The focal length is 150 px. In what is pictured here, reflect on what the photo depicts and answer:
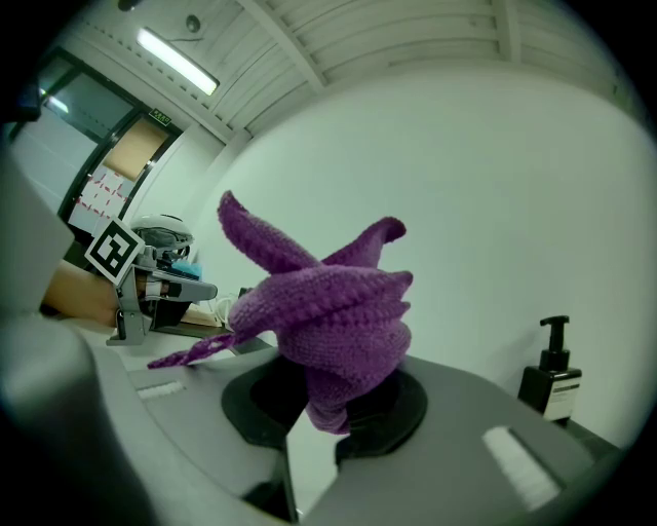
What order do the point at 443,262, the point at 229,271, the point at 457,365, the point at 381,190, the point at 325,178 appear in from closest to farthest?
the point at 457,365
the point at 443,262
the point at 381,190
the point at 325,178
the point at 229,271

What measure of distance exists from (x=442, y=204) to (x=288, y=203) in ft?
1.449

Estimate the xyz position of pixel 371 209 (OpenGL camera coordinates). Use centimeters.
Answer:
(9.4, 11.5, -33.0)

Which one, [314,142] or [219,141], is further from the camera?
[219,141]

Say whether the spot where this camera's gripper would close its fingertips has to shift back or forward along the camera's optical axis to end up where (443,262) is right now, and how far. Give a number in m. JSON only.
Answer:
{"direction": "forward", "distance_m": 0.117}

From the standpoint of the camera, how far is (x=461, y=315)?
7.25 inches

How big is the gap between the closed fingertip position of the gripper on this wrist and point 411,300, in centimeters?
18.8

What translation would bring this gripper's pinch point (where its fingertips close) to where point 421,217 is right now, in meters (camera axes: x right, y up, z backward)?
(0.184, 0.137, -0.160)

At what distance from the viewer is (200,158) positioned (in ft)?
5.834

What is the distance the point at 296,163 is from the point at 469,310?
73.8 cm

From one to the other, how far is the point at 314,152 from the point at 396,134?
32.9cm

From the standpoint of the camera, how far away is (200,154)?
1769mm

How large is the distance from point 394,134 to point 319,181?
0.285 m

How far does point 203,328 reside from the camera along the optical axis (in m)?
0.293

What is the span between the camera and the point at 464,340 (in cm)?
17.0

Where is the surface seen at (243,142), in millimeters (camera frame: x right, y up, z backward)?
(-1361, 1903, -1950)

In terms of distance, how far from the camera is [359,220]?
33.4 centimetres

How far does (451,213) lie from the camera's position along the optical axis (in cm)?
23.9

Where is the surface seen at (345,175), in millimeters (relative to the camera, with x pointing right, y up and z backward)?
(48, 247, -413)

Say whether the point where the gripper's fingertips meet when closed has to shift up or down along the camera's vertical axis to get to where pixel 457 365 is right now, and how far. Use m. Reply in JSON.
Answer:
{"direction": "down", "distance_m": 0.098}

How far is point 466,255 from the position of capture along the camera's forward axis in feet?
0.677

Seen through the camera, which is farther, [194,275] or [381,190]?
[194,275]

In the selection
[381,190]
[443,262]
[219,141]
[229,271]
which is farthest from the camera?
[219,141]

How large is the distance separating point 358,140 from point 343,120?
0.851 feet

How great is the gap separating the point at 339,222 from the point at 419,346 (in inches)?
11.66

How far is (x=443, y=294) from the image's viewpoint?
20.8 centimetres

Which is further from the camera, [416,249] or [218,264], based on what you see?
[218,264]
